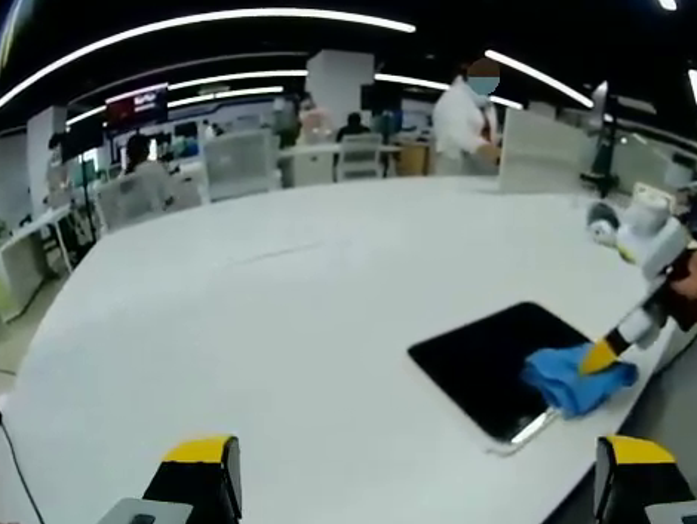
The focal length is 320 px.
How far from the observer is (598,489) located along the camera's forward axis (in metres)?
0.059

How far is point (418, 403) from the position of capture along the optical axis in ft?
0.896

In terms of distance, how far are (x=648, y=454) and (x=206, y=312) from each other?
499mm

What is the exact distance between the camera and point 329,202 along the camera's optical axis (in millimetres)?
988

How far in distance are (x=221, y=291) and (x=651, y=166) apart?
256.01 inches

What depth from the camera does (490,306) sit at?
0.420 metres

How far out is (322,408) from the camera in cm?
27.5

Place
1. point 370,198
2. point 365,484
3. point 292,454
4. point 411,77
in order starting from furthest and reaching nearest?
point 411,77 → point 370,198 → point 292,454 → point 365,484

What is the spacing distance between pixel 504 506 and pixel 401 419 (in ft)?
0.408

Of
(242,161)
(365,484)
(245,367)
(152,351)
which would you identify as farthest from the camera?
(242,161)

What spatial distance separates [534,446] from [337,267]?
0.420 m

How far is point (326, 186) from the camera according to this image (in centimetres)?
123.1

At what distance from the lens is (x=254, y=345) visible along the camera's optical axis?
368 millimetres

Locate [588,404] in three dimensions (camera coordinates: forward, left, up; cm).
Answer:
(21.7, -23.0, -13.6)

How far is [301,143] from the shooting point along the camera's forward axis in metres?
3.677

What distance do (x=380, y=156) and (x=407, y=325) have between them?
3526 mm

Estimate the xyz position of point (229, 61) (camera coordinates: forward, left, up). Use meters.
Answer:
(4.622, 2.357, 3.667)

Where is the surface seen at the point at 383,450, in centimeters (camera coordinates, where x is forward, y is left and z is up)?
(22.9, -2.4, -15.7)

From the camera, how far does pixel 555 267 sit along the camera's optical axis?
53.6cm

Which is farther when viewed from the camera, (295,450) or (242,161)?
(242,161)

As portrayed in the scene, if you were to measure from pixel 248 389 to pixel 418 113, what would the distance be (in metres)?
6.003

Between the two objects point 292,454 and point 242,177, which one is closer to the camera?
point 292,454

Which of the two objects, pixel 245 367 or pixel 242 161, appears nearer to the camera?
pixel 245 367
